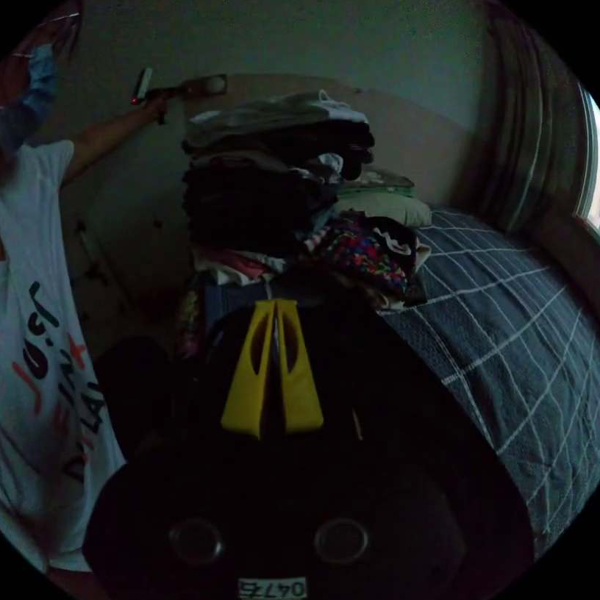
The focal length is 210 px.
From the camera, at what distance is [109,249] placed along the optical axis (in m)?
0.952

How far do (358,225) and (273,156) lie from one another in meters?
0.324

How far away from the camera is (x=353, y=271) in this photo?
49.3 cm

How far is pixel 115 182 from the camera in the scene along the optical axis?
73.9 cm

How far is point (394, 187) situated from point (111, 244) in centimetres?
162.7

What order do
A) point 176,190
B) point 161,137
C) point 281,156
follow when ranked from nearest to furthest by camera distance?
point 281,156 → point 161,137 → point 176,190

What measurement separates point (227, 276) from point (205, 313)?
12.4 centimetres

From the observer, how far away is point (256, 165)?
1.354 ft

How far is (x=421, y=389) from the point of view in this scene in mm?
356

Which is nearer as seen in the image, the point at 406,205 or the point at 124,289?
the point at 406,205

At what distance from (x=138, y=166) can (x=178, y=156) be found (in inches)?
9.22

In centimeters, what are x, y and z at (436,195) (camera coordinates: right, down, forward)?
(111.5, -83.4, 135.1)

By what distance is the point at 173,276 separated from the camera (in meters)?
1.241

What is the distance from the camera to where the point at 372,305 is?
0.500 meters

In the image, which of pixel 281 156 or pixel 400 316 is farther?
pixel 400 316

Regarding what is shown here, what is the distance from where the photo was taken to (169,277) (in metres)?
1.240

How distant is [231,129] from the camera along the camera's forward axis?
361 millimetres

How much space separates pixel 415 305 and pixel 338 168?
41.5 centimetres

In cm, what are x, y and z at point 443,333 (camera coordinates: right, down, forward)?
(37.8, 8.6, 47.1)

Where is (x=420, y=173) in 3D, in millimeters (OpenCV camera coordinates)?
(898, -908, 1209)

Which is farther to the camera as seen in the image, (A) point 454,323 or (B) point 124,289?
(B) point 124,289

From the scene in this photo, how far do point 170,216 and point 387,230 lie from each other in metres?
1.125

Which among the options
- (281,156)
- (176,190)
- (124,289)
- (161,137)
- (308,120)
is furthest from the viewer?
(124,289)
